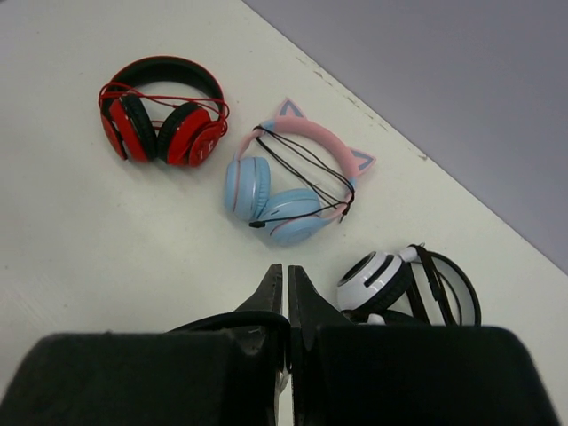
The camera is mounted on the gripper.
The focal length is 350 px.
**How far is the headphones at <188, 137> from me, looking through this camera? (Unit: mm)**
Roughly 436 mm.

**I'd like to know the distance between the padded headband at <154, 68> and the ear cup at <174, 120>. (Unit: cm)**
Roughly 14.5 cm.

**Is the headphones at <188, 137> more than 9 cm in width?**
Yep.

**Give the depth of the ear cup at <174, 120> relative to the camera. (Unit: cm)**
Roughly 43.1 cm.

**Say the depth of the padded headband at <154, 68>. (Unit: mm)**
Roughly 517 mm.

